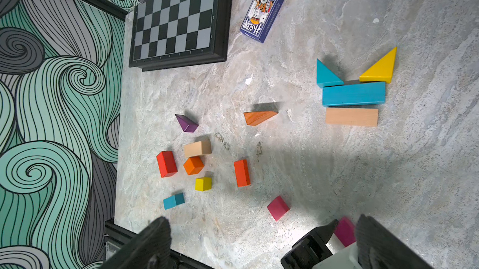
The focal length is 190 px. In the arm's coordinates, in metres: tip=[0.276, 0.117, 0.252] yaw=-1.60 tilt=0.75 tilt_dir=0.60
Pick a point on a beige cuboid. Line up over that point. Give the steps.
Beige cuboid: at (351, 116)
Going straight down, the gripper lands at: (335, 184)
Error right in the picture ~ 0.028 m
Error up in the picture ~ 0.100 m
Picture right, in the arm's axes = (cos(yaw), sin(yaw)) = (cos(-1.60), sin(-1.60)) = (-0.029, -1.000)
Picture up, in the arm's axes = (-sin(yaw), cos(yaw)) = (1.000, -0.029)
Move = error right * picture right + error up * picture up = 0.028 * (-0.029, -1.000) + 0.100 * (1.000, -0.029) = (0.099, -0.031) m
New position = tip + move = (0.276, 0.117) + (0.099, -0.031) = (0.375, 0.086) m
Length of the move = sqrt(0.099**2 + (-0.031)**2) = 0.104 m
Lined up already (within 0.02 m)? 0.104 >= 0.02, so no
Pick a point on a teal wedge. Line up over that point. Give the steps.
Teal wedge: at (326, 73)
Going straight down, the gripper lands at: (335, 184)
Error right in the picture ~ -0.003 m
Error up in the picture ~ 0.166 m
Picture right, in the arm's axes = (cos(yaw), sin(yaw)) = (cos(-1.60), sin(-1.60)) = (-0.029, -1.000)
Picture up, in the arm's axes = (-sin(yaw), cos(yaw)) = (1.000, -0.029)
Move = error right * picture right + error up * picture up = -0.003 * (-0.029, -1.000) + 0.166 * (1.000, -0.029) = (0.166, -0.002) m
New position = tip + move = (0.276, 0.117) + (0.166, -0.002) = (0.442, 0.115) m
Length of the move = sqrt(0.166**2 + (-0.002)**2) = 0.166 m
Lined up already (within 0.02 m)? 0.166 >= 0.02, so no
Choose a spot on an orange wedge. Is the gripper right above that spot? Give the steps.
Orange wedge: at (258, 116)
Going straight down, the gripper lands at: (335, 184)
Error right in the picture ~ -0.126 m
Error up in the picture ~ 0.110 m
Picture right, in the arm's axes = (cos(yaw), sin(yaw)) = (cos(-1.60), sin(-1.60)) = (-0.029, -1.000)
Picture up, in the arm's axes = (-sin(yaw), cos(yaw)) = (1.000, -0.029)
Move = error right * picture right + error up * picture up = -0.126 * (-0.029, -1.000) + 0.110 * (1.000, -0.029) = (0.114, 0.123) m
New position = tip + move = (0.276, 0.117) + (0.114, 0.123) = (0.390, 0.240) m
Length of the move = sqrt(0.114**2 + 0.123**2) = 0.168 m
Lined up (within 0.02 m)? 0.168 >= 0.02, so no
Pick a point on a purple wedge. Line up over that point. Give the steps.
Purple wedge: at (186, 123)
Going straight down, the gripper lands at: (335, 184)
Error right in the picture ~ -0.324 m
Error up in the picture ~ 0.113 m
Picture right, in the arm's axes = (cos(yaw), sin(yaw)) = (cos(-1.60), sin(-1.60)) = (-0.029, -1.000)
Picture up, in the arm's axes = (-sin(yaw), cos(yaw)) = (1.000, -0.029)
Move = error right * picture right + error up * picture up = -0.324 * (-0.029, -1.000) + 0.113 * (1.000, -0.029) = (0.122, 0.321) m
New position = tip + move = (0.276, 0.117) + (0.122, 0.321) = (0.398, 0.438) m
Length of the move = sqrt(0.122**2 + 0.321**2) = 0.343 m
Lined up already (within 0.02 m)? 0.343 >= 0.02, so no
